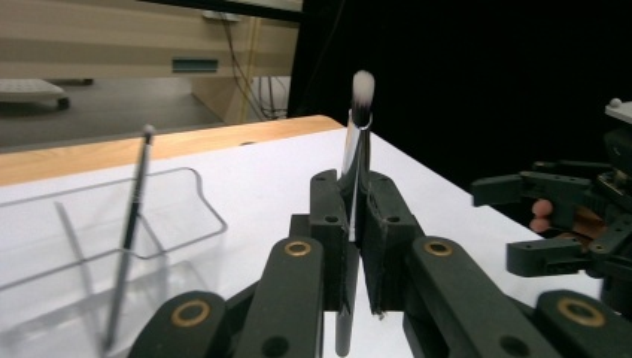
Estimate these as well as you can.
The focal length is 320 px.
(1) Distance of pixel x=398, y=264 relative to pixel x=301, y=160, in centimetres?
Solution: 42.6 cm.
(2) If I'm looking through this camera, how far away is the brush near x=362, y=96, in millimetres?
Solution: 86 mm.
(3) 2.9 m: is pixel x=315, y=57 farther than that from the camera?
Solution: No.
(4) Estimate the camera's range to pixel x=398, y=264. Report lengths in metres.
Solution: 0.082 m.
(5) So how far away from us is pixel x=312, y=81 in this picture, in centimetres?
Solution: 153.4 cm.
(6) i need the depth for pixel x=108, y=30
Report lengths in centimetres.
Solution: 115.1 cm.
